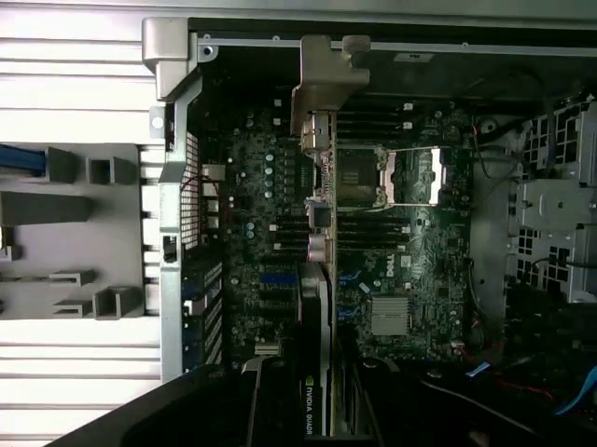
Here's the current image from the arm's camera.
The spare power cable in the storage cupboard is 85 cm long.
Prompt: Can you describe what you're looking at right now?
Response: I see an open computer case from above, with its circuitry exposed, a graphics card held in front of it by my gripper, and a grey tray on the left.

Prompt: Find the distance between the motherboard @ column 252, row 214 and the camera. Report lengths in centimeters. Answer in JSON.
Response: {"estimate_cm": 42.2}

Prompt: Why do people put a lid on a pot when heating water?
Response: A lid keeps the heat in, so the water boils sooner.

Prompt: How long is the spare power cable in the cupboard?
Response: The spare power cable is 85 cm long.

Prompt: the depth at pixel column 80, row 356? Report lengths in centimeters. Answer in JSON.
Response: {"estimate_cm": 45.1}

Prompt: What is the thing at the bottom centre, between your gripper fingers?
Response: It's an NVIDIA Quadro graphics card.

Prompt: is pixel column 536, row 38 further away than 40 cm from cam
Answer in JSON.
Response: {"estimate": false}

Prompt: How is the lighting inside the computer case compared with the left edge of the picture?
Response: Darker inside the case

